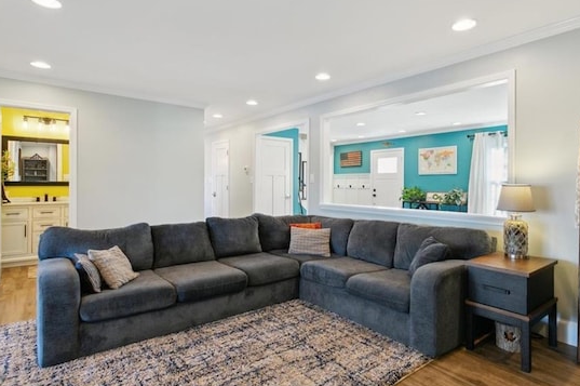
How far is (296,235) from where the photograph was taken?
4.14 meters

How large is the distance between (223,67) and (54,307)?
9.03ft

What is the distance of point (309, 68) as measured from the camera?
3.85 meters

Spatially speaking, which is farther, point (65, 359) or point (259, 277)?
point (259, 277)

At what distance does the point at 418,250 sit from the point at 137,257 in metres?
2.61

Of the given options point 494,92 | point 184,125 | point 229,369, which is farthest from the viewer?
point 184,125

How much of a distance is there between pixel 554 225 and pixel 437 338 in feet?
4.58

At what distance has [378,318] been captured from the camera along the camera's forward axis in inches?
113

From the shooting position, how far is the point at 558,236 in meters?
2.77

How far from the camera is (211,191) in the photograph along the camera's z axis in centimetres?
809

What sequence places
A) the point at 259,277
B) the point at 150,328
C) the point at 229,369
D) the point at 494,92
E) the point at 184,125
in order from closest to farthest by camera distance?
the point at 229,369 → the point at 150,328 → the point at 259,277 → the point at 494,92 → the point at 184,125

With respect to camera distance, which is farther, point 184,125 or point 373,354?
point 184,125

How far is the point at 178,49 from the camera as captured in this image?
3333mm

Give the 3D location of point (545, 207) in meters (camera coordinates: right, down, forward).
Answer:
(2.14, 0.12, 2.83)

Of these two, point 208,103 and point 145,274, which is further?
point 208,103

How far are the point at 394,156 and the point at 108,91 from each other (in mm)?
6475

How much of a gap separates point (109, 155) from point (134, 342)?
301cm

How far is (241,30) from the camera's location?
289 cm

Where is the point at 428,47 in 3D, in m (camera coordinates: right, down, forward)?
(1.29, -1.36, 3.17)

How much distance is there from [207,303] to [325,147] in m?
2.84

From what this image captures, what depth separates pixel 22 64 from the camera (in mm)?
3843

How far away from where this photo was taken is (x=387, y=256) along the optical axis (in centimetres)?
352

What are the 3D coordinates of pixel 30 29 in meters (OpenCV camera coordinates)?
(-2.19, -1.38, 2.96)
